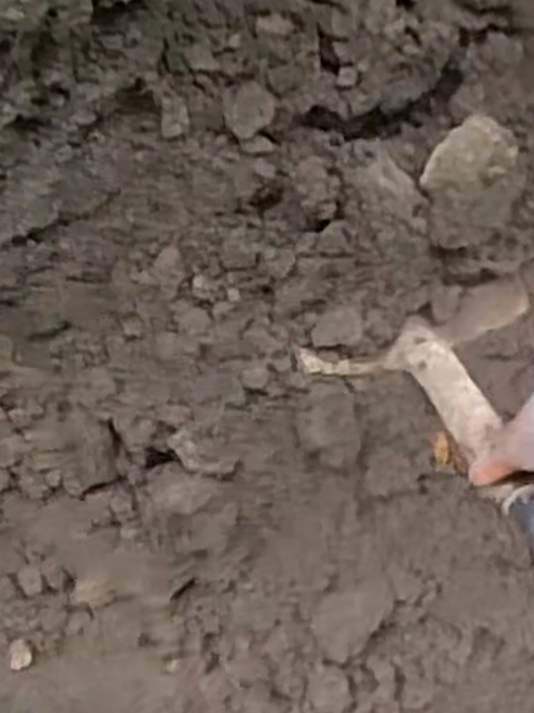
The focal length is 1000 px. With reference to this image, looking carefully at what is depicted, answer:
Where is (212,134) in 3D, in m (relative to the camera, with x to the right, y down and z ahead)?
(-0.049, -0.191, 0.893)

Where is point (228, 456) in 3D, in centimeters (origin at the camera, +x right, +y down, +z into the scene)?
(-3.8, 9.7, 96.3)

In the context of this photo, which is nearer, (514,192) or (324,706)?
(514,192)

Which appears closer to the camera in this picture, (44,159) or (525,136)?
(44,159)

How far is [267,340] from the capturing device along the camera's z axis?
93.4 cm

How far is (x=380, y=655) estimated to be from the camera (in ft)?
3.325

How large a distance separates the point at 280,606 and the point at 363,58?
1.750 ft

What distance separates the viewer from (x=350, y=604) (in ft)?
3.190

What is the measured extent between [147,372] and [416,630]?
377 millimetres

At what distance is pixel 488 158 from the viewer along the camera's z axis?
0.879 metres

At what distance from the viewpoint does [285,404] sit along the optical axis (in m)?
0.953

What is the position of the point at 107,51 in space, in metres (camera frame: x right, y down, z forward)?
(-0.126, -0.237, 0.808)

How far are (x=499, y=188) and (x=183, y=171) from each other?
27.4 cm

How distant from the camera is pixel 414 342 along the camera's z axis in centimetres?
92.3

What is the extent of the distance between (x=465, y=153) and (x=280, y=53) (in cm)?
17.9

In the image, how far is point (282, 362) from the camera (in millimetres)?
939

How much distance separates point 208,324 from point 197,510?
6.87 inches

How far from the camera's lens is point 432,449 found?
947 mm

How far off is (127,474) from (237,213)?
285 mm

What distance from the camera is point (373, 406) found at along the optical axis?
0.949 m
